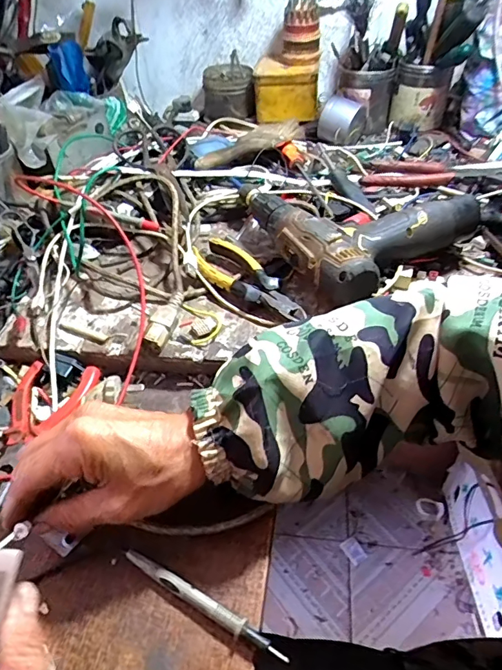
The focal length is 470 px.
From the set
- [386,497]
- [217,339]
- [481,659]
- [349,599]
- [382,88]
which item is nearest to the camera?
[217,339]

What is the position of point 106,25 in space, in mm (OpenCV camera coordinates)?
(-240, -515, 779)

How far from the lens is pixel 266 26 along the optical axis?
799 millimetres

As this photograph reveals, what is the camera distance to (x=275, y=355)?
0.315 metres

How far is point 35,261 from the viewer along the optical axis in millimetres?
503

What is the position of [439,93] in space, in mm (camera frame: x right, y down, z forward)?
(296, -380, 735)

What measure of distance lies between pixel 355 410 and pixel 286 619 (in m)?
0.881

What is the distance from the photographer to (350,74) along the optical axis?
759 millimetres

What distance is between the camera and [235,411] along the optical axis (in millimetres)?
303

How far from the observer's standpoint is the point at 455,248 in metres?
0.512

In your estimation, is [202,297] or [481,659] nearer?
[202,297]

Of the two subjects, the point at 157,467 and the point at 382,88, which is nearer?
the point at 157,467

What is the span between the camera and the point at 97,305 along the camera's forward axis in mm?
480

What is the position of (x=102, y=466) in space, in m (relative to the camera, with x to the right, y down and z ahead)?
(-0.089, 0.079, 0.281)

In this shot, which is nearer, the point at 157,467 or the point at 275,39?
the point at 157,467

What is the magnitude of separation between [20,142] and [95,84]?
20.6cm

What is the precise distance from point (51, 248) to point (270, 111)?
457mm

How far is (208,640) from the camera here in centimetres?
29.2

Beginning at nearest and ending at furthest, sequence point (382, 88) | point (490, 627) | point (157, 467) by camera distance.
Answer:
point (157, 467), point (382, 88), point (490, 627)

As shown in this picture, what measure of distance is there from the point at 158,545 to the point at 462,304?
0.360 m

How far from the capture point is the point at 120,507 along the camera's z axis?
0.948ft

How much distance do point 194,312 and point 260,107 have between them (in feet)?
1.576

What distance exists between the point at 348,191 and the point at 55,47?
46.2 cm
